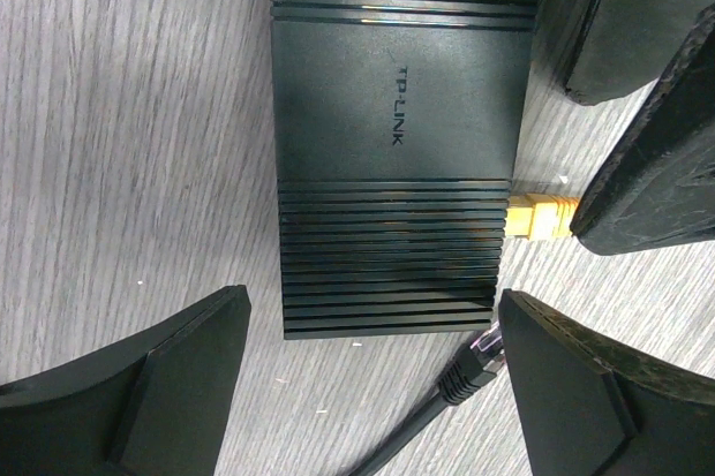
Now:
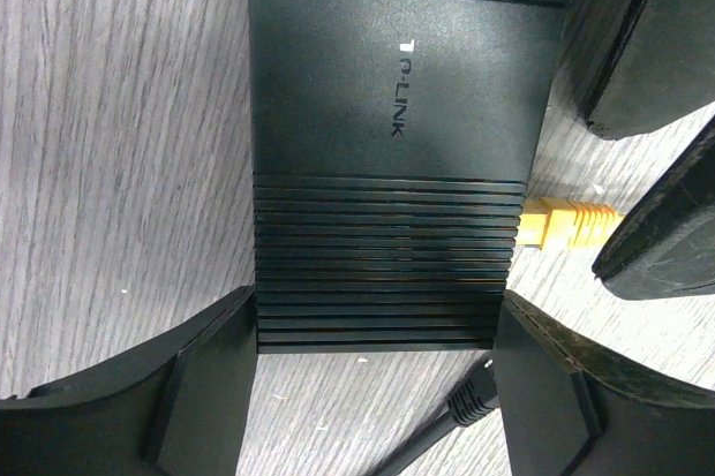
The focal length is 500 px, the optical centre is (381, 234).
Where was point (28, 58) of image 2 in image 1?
[57, 77]
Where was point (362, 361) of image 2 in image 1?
[357, 345]
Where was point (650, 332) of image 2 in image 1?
[625, 313]
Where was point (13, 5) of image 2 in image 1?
[46, 33]
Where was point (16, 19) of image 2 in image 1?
[48, 45]
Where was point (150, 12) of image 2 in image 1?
[160, 35]
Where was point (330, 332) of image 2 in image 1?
[322, 308]
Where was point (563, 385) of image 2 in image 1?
on the gripper
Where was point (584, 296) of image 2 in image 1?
[559, 280]
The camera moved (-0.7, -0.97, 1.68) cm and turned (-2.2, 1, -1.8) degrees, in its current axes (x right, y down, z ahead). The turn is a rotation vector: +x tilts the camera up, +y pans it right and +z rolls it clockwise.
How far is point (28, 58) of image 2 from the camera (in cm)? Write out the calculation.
In image 1: (57, 77)
Lens distortion: small
Corrected for the turn = (57, 77) rotated by (2.2, -1, 1.8) degrees = (46, 43)
Shift in x = 46 - 28 = 18 px
Pixels from centre = 46 - 381 = -335 px
Depth = (focal length * move right - pixels from centre * move ahead) / shift = (500 * (-0.7) - (-335) * 1.68) / 18 = (-350 - (-562.8)) / 18 = 212.8 / 18 = 11.8 cm
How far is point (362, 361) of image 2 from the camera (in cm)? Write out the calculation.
In image 1: (357, 345)
Lens distortion: small
Corrected for the turn = (357, 345) rotated by (2.2, -1, 1.8) degrees = (345, 324)
Shift in y = 324 - 361 = -37 px
Pixels from centre = 324 - 234 = 90 px
Depth = (focal length * move down - pixels from centre * move ahead) / shift = (500 * (-0.97) - 90 * 1.68) / (-37) = (-485 - 151.2) / (-37) = -636.2 / (-37) = 17.2 cm
